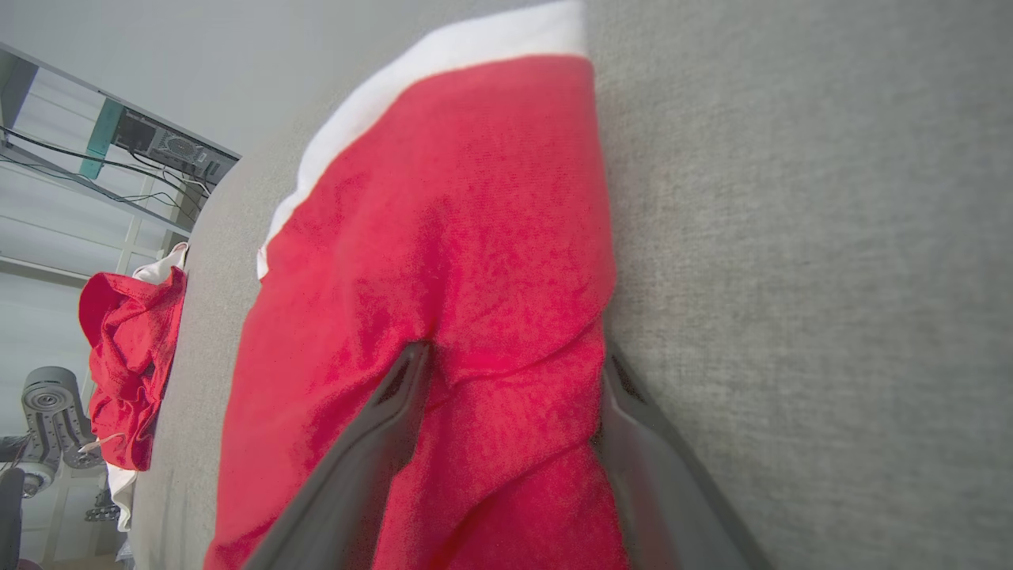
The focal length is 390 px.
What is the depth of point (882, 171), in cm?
6.4
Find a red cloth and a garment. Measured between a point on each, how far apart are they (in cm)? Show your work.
Red cloth: at (128, 311), depth ≈ 36.1 cm
Garment: at (472, 274), depth ≈ 9.2 cm
Offset in the image plane ≈ 35.4 cm
Depth offset = 36.1 - 9.2 = 26.9 cm
Total distance = sqrt(offset in the image plane^2 + depth offset^2) = sqrt(35.4^2 + 26.9^2) = 44.5 cm
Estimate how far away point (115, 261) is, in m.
1.90
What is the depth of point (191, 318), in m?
0.33
